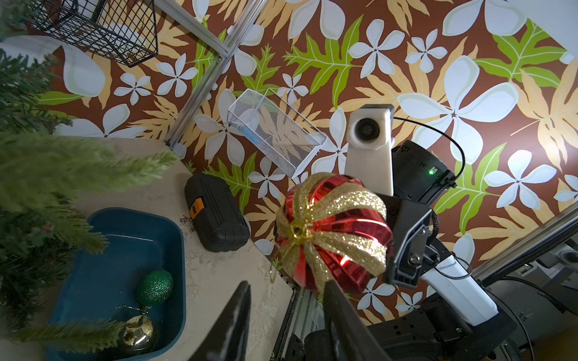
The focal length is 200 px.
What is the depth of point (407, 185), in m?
0.243
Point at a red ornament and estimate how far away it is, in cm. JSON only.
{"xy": [333, 231], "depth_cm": 10.6}
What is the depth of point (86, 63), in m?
0.442
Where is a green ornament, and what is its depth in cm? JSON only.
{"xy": [155, 287], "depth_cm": 36.0}
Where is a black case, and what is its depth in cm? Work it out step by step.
Location: (215, 212)
Endpoints: (197, 173), (232, 250)
Apparent size = sqrt((232 - 197)^2 + (250 - 173)^2) = 85 px
Physical size ≈ 25.5 cm
Distance from the camera = focal length * physical size / apparent size = 200 * 25.5 / 85 = 60.0 cm
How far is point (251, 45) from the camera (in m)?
0.693
